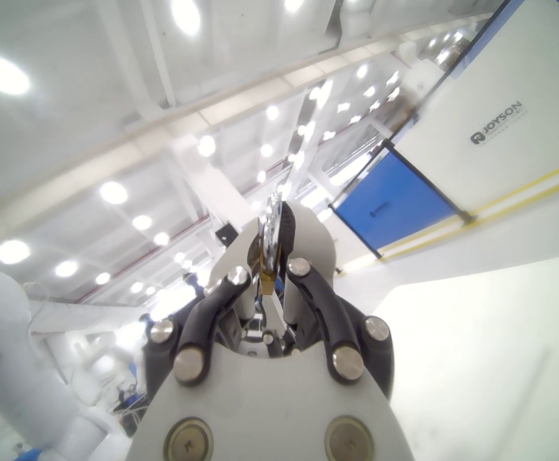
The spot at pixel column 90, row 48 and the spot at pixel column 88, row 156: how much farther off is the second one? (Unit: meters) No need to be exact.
0.6 meters.
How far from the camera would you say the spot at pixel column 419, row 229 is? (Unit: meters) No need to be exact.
2.4 meters.
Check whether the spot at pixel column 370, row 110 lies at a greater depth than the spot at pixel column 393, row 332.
Yes.
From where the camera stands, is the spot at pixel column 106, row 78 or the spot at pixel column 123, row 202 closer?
The spot at pixel column 106, row 78.
